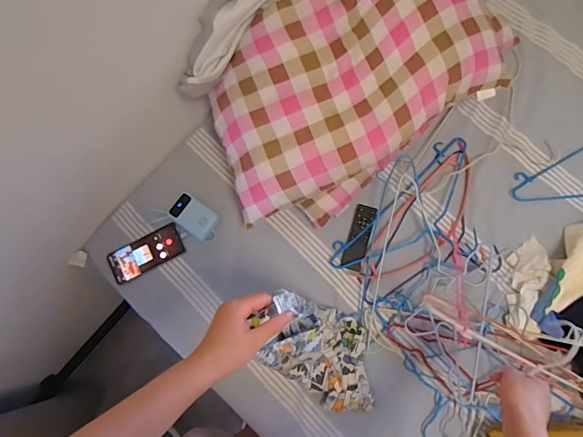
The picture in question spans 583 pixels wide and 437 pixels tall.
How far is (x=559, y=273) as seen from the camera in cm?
76.3

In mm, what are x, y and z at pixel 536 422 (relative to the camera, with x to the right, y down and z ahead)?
(265, 221, 448)

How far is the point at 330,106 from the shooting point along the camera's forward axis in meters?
0.746

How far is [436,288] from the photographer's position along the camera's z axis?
81.9 cm

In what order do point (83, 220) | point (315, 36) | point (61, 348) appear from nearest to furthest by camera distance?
point (315, 36) → point (83, 220) → point (61, 348)

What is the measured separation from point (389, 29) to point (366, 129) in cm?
18.3

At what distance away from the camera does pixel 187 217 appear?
34.48 inches

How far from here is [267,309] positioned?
1.585 feet

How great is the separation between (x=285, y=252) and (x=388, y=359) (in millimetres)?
295

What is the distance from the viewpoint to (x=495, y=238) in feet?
2.739

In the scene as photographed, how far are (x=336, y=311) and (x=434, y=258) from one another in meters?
0.223

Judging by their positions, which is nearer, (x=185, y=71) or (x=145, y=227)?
(x=185, y=71)

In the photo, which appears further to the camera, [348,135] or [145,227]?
[145,227]

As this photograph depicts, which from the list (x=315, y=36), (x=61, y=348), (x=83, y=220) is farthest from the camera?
(x=61, y=348)

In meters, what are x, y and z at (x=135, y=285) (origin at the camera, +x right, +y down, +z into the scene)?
(-0.330, 0.140, 0.873)

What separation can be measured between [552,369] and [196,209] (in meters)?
0.743

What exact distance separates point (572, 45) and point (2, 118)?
3.529 feet

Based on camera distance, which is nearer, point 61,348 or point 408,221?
point 408,221

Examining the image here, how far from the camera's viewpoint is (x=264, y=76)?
746 mm

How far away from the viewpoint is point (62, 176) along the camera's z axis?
740 millimetres

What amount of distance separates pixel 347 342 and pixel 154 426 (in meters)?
0.477

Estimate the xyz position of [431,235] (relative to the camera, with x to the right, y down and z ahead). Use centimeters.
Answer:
(27.9, 3.3, 83.0)

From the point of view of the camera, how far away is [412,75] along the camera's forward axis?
0.740 metres
